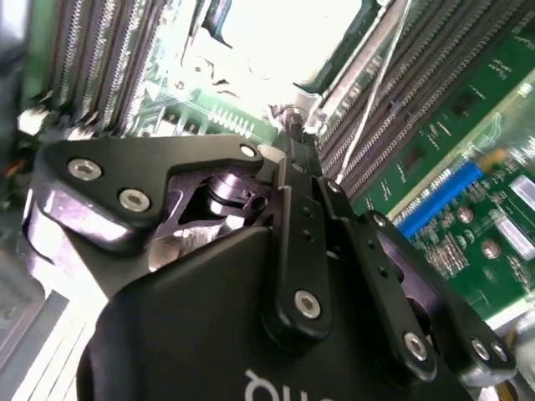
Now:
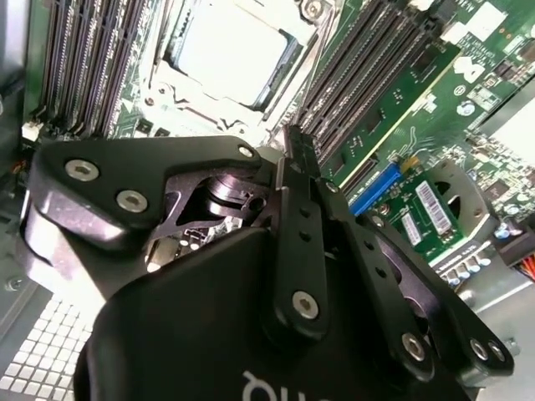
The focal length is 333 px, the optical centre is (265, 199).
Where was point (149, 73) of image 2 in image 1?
[182, 46]
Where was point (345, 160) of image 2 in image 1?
[423, 153]
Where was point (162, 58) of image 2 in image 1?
[201, 26]
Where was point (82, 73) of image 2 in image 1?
[97, 48]
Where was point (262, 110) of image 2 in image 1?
[321, 93]
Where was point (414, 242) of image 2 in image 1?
[523, 253]
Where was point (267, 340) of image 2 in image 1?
on the gripper
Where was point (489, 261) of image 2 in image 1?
out of view
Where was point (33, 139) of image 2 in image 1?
[34, 132]
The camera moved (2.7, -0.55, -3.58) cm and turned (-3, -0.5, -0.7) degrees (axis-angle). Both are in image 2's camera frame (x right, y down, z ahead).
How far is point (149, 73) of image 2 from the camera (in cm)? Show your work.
Same point in image 1: (182, 46)
Lens distortion: small
Corrected for the turn = (182, 46) rotated by (3, 0.5, 0.7) degrees = (185, 24)
Disparity in y = 24 - 73 = -49 px
Pixels from centre = 24 - 199 = -175 px
Depth = (focal length × move down - pixels from centre × move ahead) / disparity = (333 × (-0.55) - (-175) × (-3.58)) / (-49) = (-183.15 - 626.5) / (-49) = -809.65 / (-49) = 16.5 cm
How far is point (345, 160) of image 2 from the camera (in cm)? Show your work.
Same point in image 1: (423, 153)
Lens distortion: small
Corrected for the turn = (423, 153) rotated by (3, 0.5, 0.7) degrees = (429, 137)
Disparity in x = 429 - 345 = 84 px
Pixels from centre = 429 - 265 = 164 px
Depth = (focal length × move right - pixels from centre × move ahead) / disparity = (333 × 2.7 - 164 × (-3.58)) / 84 = (899.1 - (-587.12)) / 84 = 1486.22 / 84 = 17.7 cm
